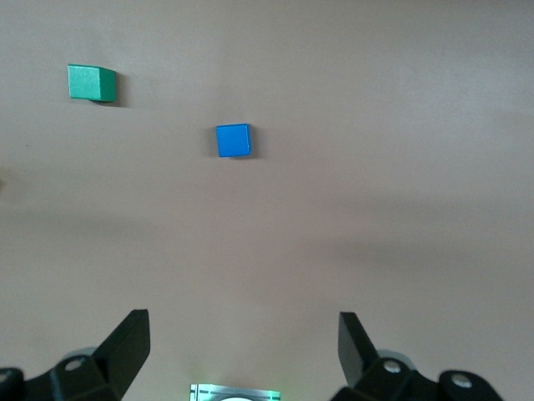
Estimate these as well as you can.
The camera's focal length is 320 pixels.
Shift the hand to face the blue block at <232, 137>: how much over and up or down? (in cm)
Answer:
left by 4.3 and up by 12.0
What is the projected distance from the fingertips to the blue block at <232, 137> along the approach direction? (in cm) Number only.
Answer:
35.7
